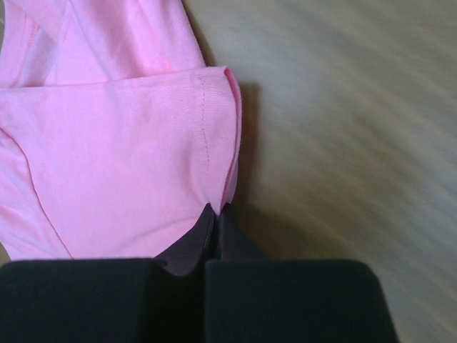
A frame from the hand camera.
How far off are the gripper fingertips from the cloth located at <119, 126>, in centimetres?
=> 7.4
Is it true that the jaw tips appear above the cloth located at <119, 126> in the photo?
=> no
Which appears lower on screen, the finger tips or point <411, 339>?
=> point <411, 339>
